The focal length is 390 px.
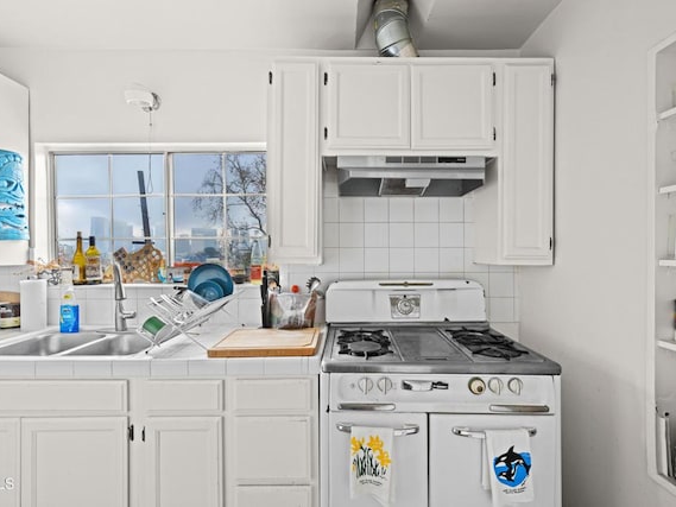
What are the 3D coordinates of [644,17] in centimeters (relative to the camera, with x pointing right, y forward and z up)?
(104, 132, 80)

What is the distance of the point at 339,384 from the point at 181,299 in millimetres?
904

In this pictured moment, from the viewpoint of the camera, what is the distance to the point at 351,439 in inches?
59.6

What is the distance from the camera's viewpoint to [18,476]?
5.35 ft

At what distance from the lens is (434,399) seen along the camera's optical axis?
153 centimetres

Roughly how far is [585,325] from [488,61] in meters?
1.31

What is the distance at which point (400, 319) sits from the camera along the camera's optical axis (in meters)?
2.21

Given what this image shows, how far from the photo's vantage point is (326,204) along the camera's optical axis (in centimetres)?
232

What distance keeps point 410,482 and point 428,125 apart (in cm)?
157

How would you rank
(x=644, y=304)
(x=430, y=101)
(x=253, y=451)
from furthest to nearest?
(x=430, y=101)
(x=253, y=451)
(x=644, y=304)

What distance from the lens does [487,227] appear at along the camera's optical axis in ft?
6.90

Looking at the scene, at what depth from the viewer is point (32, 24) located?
6.71 feet

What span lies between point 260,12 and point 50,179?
163cm

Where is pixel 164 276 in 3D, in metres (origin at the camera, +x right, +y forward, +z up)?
(-1.03, 2.37, -0.13)

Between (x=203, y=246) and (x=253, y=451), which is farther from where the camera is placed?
(x=203, y=246)

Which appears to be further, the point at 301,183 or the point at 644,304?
the point at 301,183

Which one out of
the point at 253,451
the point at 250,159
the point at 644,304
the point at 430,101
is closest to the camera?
the point at 644,304

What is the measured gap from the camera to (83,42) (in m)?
2.21

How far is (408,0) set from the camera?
6.49 feet

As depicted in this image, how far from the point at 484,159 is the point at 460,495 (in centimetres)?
147

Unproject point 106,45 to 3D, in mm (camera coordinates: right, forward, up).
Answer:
(-1305, 2245, 1172)

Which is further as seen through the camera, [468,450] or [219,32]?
[219,32]

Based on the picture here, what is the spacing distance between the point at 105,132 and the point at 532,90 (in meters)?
2.34
